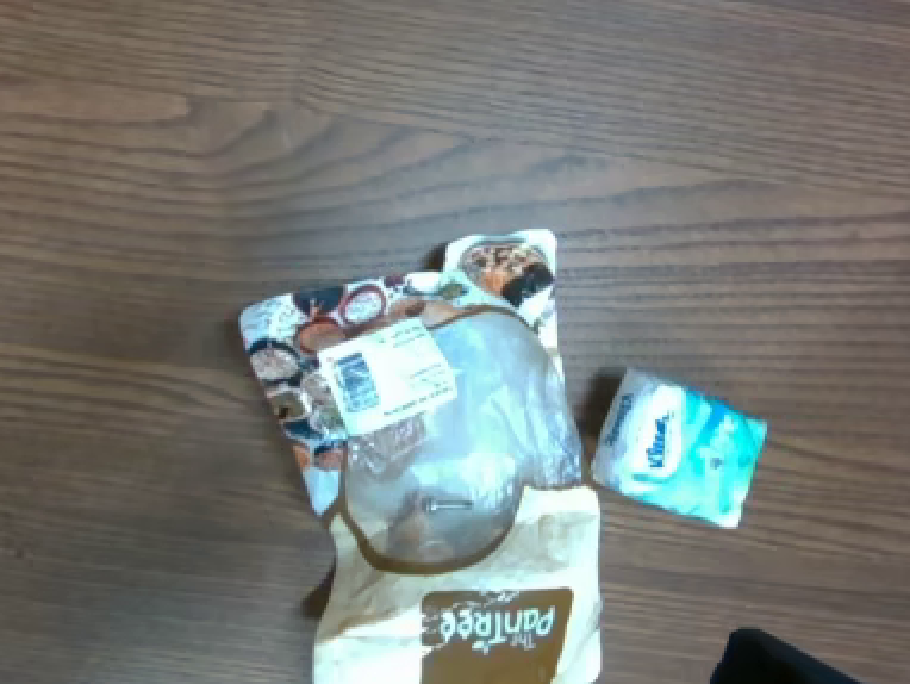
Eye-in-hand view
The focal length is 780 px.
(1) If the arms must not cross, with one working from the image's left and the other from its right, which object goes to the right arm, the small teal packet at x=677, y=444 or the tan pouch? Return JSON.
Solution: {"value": "the small teal packet"}
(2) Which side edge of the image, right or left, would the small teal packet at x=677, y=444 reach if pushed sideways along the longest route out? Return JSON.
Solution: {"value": "left"}
